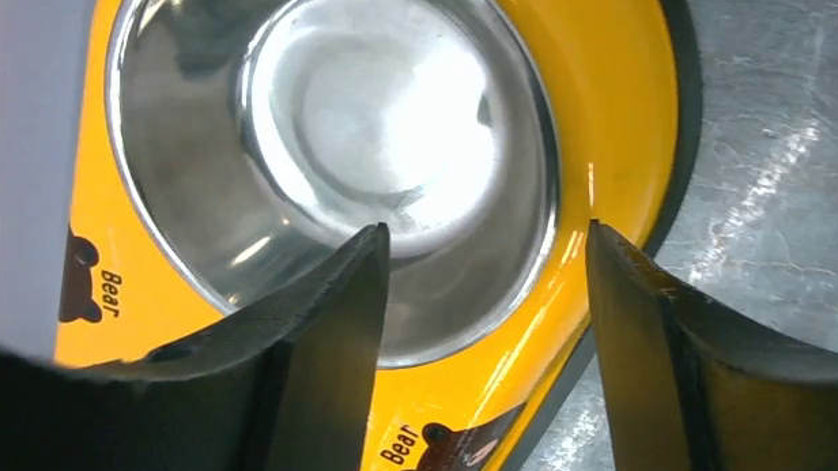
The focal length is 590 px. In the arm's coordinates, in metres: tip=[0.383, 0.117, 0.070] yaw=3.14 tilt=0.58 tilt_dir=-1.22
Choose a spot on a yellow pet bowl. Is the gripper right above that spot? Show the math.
Yellow pet bowl: at (486, 230)
Going straight down, the gripper lands at: (503, 207)
Offset right in the image ~ -0.006 m
Offset up in the image ~ -0.010 m
Image right, in the arm's axes = (cos(yaw), sin(yaw)) = (cos(3.14), sin(3.14)) = (-1.000, 0.002)
Image up, in the arm's axes = (-sin(yaw), cos(yaw)) = (-0.002, -1.000)
Move = offset right * image right + offset up * image up = -0.006 * (-1.000, 0.002) + (-0.010) * (-0.002, -1.000) = (0.006, 0.010) m
New position = tip + move = (0.383, 0.117) + (0.006, 0.010) = (0.389, 0.127) m
Length of the move = sqrt(0.006**2 + 0.010**2) = 0.012 m
Lined up (within 0.02 m)? 0.012 < 0.02, so yes
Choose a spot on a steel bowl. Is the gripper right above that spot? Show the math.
Steel bowl: at (331, 108)
Going straight down, the gripper lands at: (503, 207)
Offset right in the image ~ -0.064 m
Offset up in the image ~ 0.019 m
Image right, in the arm's axes = (cos(yaw), sin(yaw)) = (cos(3.14), sin(3.14)) = (-1.000, 0.002)
Image up, in the arm's axes = (-sin(yaw), cos(yaw)) = (-0.002, -1.000)
Move = offset right * image right + offset up * image up = -0.064 * (-1.000, 0.002) + 0.019 * (-0.002, -1.000) = (0.064, -0.019) m
New position = tip + move = (0.383, 0.117) + (0.064, -0.019) = (0.447, 0.098) m
Length of the move = sqrt(0.064**2 + (-0.019)**2) = 0.067 m
Lined up (within 0.02 m)? 0.067 >= 0.02, so no
